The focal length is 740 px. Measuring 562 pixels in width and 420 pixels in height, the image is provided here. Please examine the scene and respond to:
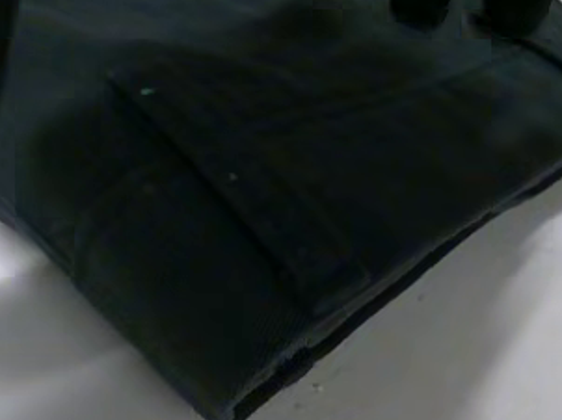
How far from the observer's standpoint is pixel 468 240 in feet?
0.672

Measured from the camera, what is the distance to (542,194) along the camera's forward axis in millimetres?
235

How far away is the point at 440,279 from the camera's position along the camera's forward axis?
7.48 inches

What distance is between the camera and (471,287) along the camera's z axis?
19.2cm

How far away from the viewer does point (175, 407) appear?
0.140 metres

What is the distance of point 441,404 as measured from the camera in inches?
6.34

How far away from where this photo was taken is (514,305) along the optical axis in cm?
19.3
